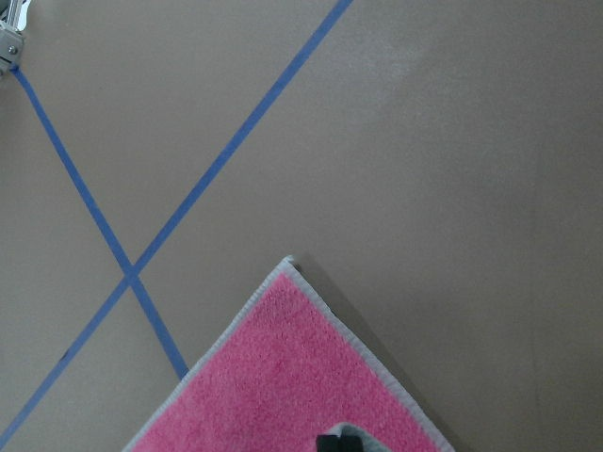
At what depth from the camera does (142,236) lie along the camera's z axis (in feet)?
1.14

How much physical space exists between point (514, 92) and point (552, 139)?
0.107ft

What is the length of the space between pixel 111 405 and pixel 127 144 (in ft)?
0.70

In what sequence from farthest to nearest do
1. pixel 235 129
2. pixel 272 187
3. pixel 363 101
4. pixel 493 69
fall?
1. pixel 235 129
2. pixel 272 187
3. pixel 363 101
4. pixel 493 69

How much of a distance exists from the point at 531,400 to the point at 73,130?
44.6cm

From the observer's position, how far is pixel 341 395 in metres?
0.23

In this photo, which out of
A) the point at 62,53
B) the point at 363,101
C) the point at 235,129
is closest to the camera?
the point at 363,101

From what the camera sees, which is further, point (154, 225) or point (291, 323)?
point (154, 225)

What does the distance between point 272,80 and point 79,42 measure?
282 millimetres

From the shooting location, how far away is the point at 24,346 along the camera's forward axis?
39.6cm

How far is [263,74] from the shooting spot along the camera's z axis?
1.048 ft

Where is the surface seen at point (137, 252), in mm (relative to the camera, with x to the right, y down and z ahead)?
(-131, 23, 346)

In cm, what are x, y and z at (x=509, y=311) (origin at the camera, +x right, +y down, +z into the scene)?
(9.8, 4.1, 20.5)

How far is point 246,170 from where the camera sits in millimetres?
307

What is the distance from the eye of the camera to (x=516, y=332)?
0.661ft

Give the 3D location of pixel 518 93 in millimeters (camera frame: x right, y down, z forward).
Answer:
(112, -68, 225)

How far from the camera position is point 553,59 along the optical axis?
21.9 cm

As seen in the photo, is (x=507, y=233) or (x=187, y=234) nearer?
(x=507, y=233)

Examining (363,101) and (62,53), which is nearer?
(363,101)

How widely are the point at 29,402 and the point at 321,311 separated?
0.968 ft

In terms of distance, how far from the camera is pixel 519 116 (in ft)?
0.73

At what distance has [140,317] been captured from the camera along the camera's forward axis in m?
0.33

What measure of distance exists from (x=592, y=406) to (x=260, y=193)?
21.2 cm
